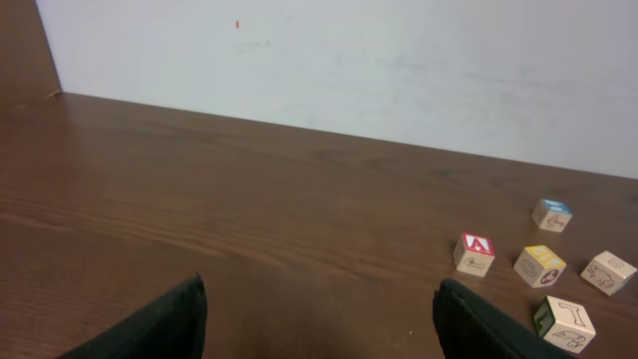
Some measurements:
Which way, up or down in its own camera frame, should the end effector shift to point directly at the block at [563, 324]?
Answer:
Down.
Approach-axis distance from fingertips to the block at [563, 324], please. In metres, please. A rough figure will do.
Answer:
Roughly 0.11 m.
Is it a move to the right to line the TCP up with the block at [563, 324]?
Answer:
Yes.
